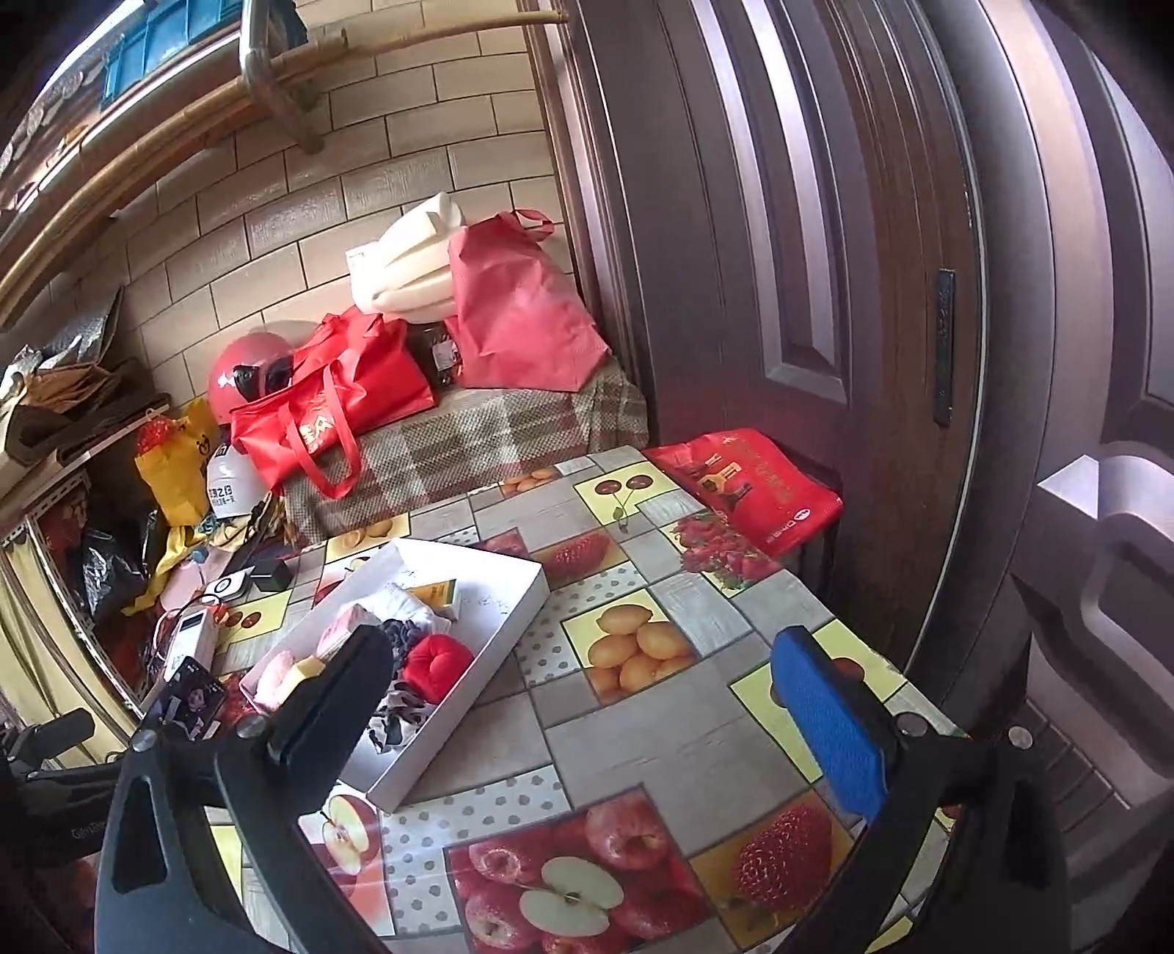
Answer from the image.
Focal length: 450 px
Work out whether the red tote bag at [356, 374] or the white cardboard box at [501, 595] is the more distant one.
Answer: red tote bag
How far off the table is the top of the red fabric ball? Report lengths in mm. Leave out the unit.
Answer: 51
